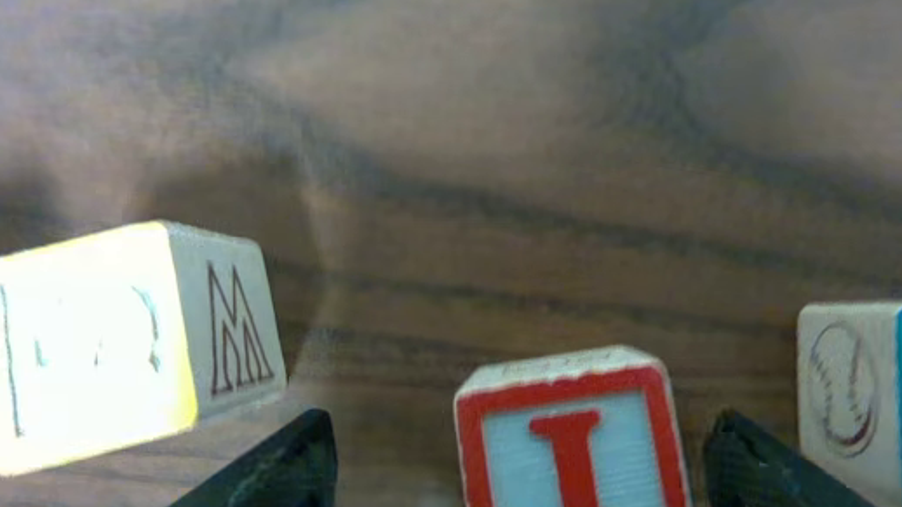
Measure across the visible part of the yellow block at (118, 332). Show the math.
True span ~ 3.0 cm
Endpoints: (95, 235), (145, 441)
Span in pixels = sqrt((145 - 95)**2 + (441 - 235)**2) = 212 px
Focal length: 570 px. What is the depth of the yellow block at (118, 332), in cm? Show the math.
Depth = focal length * true span / span in pixels = 570 * 3.0 / 212 = 8.1 cm
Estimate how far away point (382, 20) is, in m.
0.116
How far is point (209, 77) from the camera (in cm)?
11.5
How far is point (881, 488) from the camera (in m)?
0.080
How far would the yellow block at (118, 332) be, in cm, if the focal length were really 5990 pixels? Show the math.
Depth = focal length * true span / span in pixels = 5990 * 3.0 / 212 = 84.8 cm
